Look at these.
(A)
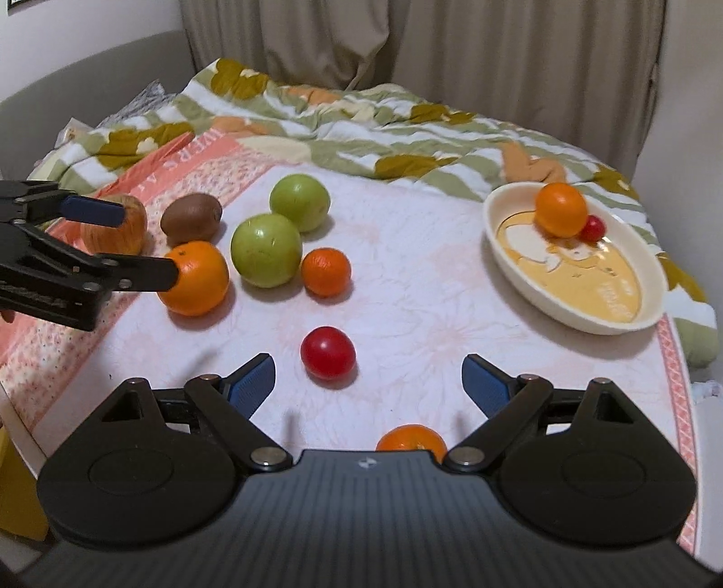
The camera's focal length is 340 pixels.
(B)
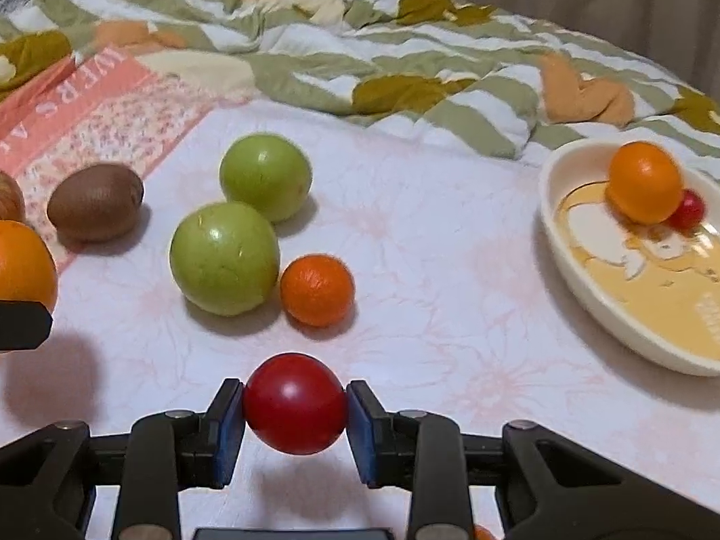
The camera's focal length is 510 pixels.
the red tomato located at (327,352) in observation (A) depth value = 191 millimeters
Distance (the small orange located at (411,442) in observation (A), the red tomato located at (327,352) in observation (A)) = 71 millimeters
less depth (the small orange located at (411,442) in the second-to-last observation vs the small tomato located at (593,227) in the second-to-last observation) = the small orange
